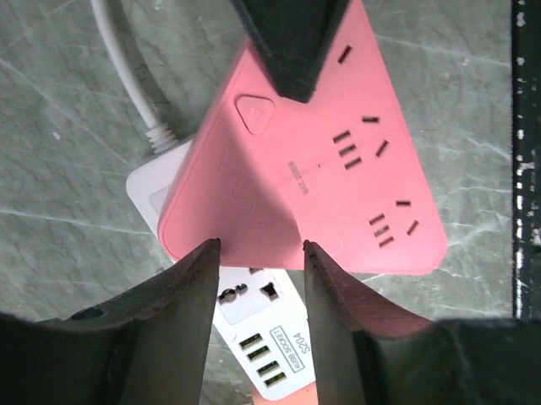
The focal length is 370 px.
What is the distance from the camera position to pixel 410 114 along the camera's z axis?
20.3 cm

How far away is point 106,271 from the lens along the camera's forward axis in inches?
8.83

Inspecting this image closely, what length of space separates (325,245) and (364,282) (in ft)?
0.317

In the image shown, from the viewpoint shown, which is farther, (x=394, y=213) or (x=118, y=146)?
(x=118, y=146)

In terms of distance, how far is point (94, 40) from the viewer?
184mm

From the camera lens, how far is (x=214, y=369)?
0.252 meters

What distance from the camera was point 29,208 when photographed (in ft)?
0.689

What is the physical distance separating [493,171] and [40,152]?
0.261 metres

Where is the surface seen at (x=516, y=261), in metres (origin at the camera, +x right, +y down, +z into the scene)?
(0.162, 0.039, 0.236)

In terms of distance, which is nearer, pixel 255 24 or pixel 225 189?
pixel 255 24

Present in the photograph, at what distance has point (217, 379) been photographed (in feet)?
0.835

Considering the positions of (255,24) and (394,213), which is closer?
(255,24)

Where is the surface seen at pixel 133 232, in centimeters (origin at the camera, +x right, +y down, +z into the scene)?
(-8.1, 1.8, 21.7)

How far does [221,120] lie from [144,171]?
0.190 ft

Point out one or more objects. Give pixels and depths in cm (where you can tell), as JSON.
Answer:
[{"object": "white socket strip", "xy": [256, 325], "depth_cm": 19.6}, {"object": "white cable", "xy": [121, 67]}]

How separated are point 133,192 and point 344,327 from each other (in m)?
0.139

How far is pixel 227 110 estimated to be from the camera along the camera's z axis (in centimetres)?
13.6

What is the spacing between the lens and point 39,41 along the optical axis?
0.601ft
